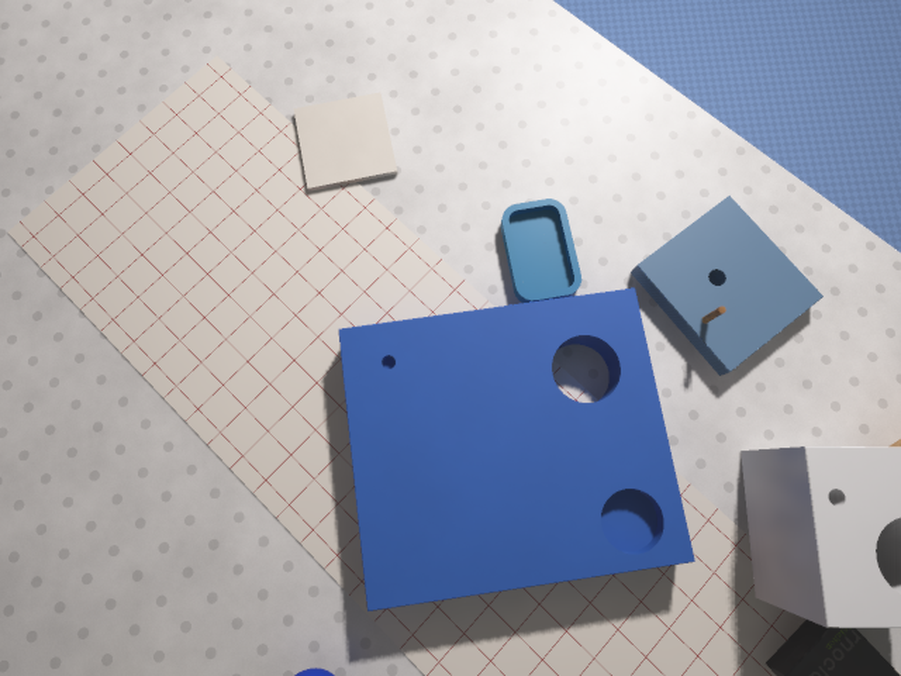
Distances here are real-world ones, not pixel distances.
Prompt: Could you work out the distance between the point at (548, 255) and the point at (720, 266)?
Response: 0.126 m.

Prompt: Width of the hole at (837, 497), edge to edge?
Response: 0.010 m.

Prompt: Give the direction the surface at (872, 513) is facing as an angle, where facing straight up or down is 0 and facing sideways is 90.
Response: 0°.

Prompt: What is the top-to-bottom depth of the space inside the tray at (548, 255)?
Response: 0.008 m.

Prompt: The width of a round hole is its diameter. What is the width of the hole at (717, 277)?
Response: 0.013 m.

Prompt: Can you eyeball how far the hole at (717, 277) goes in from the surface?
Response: 0.012 m.

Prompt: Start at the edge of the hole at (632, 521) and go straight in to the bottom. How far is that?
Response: 0.013 m.

